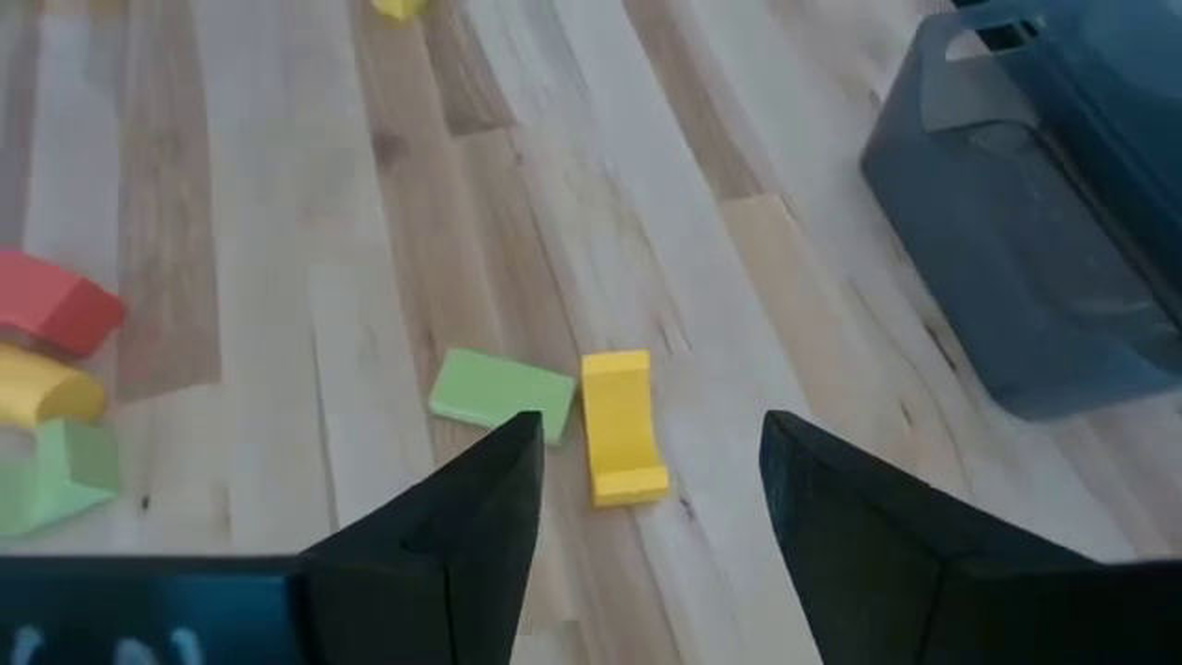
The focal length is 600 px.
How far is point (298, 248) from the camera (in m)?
0.310
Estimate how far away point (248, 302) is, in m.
0.296
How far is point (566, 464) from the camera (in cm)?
27.0
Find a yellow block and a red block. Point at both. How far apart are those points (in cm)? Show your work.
Yellow block: at (630, 473), depth ≈ 23.9 cm
Red block: at (56, 305), depth ≈ 25.8 cm
Offset across the image ≈ 25.9 cm
Depth offset = 25.8 − 23.9 = 1.9 cm
Straight-line distance = √(offset across the image² + depth offset²) = √(25.9² + 1.9²) = 26.0 cm
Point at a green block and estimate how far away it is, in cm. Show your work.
Position in the image: (490, 388)
Edge pixels: (437, 378), (568, 411)
Apparent size = √((568 − 437)² + (411 − 378)²) = 135 px
Actual size ≈ 6.1 cm
Distance = focal length × actual size / apparent size = 600 × 6.1 / 135 = 27.1 cm
